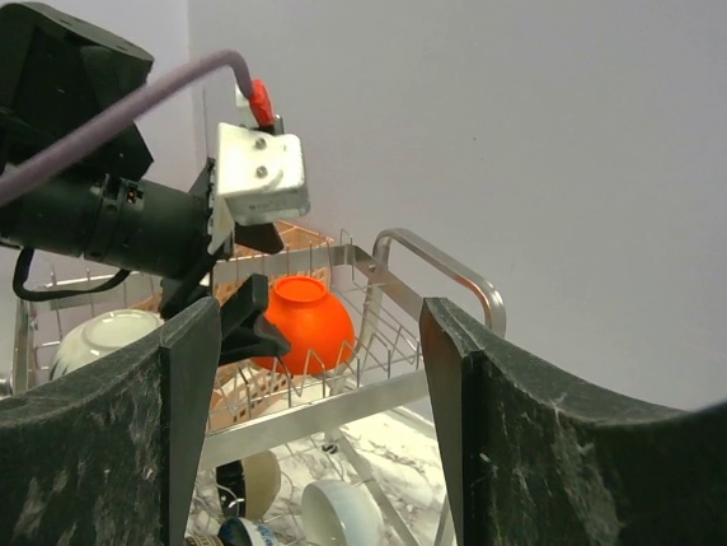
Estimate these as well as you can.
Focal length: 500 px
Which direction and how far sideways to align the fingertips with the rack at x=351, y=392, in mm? right by 13
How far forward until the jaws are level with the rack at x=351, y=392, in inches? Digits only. 2.9
